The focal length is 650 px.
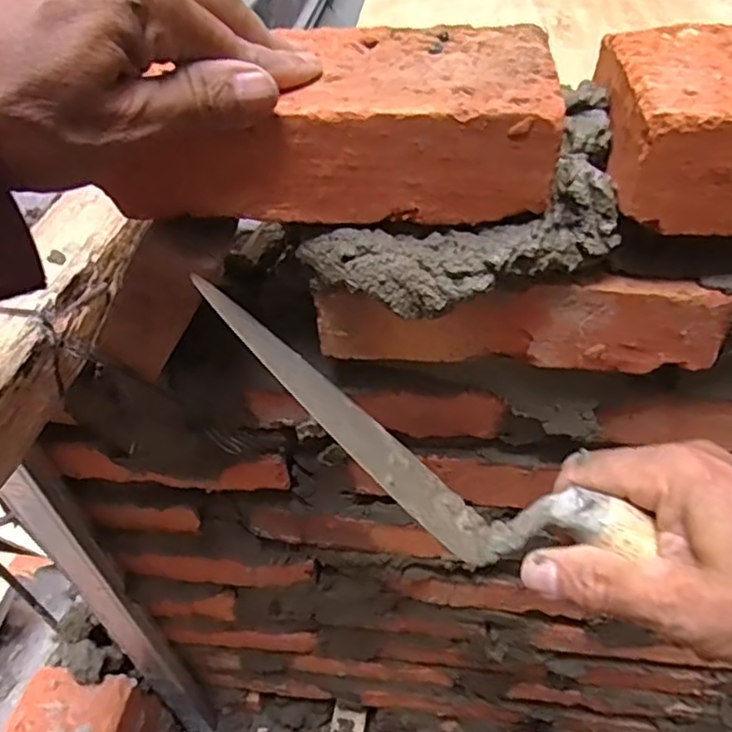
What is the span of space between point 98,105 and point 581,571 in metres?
0.24

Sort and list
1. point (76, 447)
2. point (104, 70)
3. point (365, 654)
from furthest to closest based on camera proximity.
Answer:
point (365, 654) > point (76, 447) > point (104, 70)

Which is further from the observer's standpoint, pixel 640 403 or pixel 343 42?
pixel 640 403

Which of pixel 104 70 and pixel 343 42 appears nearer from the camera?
pixel 104 70

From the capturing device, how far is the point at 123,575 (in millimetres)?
533

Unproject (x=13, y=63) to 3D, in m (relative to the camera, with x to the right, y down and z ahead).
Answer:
(-0.098, -0.084, 0.183)

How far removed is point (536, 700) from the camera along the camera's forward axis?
64.0 centimetres

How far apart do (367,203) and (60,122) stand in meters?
0.12

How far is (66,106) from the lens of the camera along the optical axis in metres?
0.19

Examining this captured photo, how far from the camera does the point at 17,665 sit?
2.386 feet

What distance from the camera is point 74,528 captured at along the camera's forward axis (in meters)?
0.47

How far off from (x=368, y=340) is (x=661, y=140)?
15.1 centimetres

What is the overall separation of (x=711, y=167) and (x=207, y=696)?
73.8 cm

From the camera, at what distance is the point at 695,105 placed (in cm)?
23.3

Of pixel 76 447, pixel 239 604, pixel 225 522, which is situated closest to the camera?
pixel 76 447

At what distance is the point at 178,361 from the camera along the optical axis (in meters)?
0.36

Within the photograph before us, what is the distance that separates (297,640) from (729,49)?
0.56 m

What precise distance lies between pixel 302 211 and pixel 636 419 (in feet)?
0.68

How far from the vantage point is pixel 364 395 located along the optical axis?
35.5 cm

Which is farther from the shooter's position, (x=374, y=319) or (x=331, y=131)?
(x=374, y=319)

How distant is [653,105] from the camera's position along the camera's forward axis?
235 millimetres

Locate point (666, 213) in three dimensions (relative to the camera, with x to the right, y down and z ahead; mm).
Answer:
(117, -60, 255)

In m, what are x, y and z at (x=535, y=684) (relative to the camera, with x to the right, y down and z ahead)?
(0.159, 0.299, 0.615)
